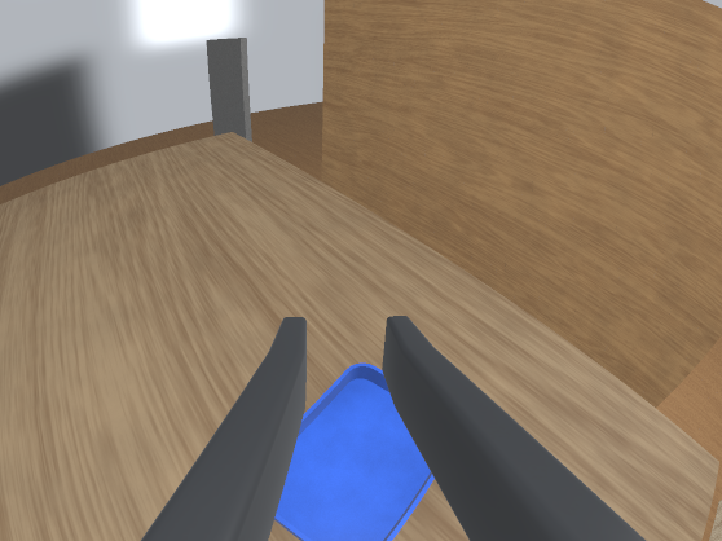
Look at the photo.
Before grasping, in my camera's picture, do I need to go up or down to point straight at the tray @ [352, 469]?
The answer is down.

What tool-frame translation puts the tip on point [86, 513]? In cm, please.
Travel 16.2cm to the left, 15.5cm down and 1.3cm forward.

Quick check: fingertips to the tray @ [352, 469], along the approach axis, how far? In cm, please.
Approx. 6.5cm.

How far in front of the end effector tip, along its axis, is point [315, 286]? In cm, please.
About 23.5cm along the axis.

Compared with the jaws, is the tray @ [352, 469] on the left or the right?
Should be right.

